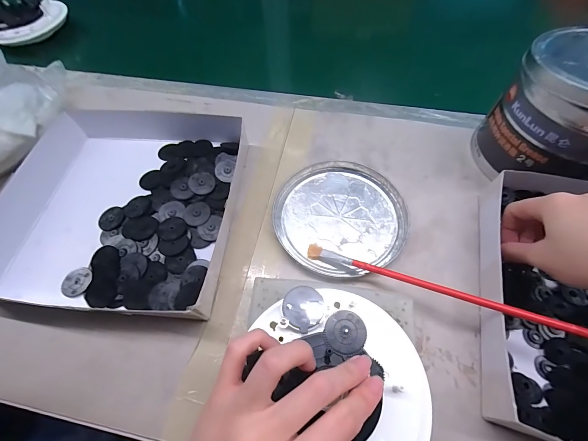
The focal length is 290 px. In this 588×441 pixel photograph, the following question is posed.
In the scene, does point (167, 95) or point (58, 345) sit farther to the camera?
point (167, 95)

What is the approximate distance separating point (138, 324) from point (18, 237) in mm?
155

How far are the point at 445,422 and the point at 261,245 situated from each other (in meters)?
0.197

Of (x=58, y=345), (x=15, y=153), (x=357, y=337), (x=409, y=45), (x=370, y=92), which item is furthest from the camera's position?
(x=370, y=92)

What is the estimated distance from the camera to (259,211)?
29.4 cm

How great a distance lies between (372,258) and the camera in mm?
268

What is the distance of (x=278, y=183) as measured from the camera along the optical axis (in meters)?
0.313

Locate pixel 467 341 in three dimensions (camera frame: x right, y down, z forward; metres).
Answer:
(0.140, 0.097, 0.232)

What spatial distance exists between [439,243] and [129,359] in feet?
0.945

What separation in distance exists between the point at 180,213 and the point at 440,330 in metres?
0.257

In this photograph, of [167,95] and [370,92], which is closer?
[167,95]

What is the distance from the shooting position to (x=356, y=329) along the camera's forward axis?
0.189m

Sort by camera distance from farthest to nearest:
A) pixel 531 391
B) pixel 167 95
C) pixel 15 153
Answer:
pixel 167 95, pixel 15 153, pixel 531 391

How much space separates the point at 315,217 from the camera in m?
0.292

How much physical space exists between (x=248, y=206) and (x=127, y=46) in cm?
53.2

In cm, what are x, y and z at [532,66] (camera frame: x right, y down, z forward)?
(19.9, -12.9, 24.1)

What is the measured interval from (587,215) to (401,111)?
23.1 centimetres

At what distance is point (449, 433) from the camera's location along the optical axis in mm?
202

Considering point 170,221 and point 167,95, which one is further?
point 167,95

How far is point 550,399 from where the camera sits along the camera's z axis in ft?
0.687

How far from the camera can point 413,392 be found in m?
0.180

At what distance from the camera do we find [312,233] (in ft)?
0.928

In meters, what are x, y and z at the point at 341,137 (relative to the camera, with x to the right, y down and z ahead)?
(0.057, -0.099, 0.341)
